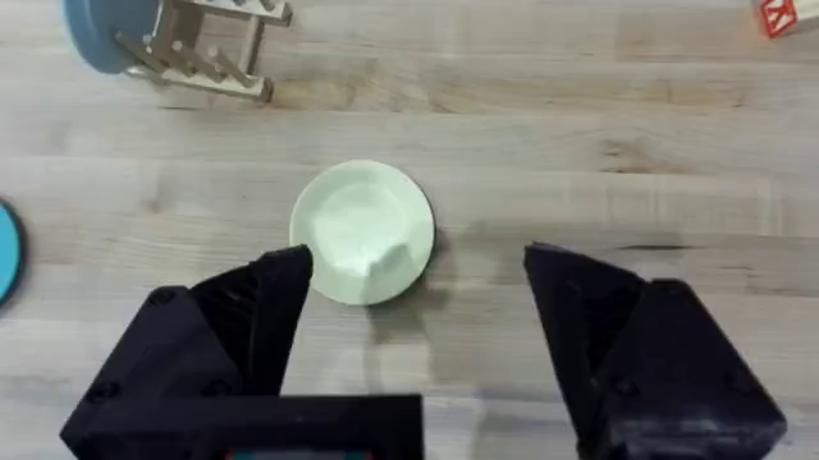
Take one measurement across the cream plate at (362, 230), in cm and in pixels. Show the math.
True span ≈ 11.5 cm
Edges: (333, 166), (394, 296)
Apparent span = √((394 − 333)² + (296 − 166)²) = 144 px
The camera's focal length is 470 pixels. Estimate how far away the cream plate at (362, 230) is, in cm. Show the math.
Distance from the camera = focal length × true span ÷ apparent span = 470 × 11.5 ÷ 144 = 37.5 cm
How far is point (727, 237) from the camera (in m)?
0.36
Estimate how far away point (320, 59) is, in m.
0.39
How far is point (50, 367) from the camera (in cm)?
38.3
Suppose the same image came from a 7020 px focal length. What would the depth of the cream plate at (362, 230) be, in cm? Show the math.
Distance from the camera = focal length × true span ÷ apparent span = 7020 × 11.5 ÷ 144 = 560.6 cm
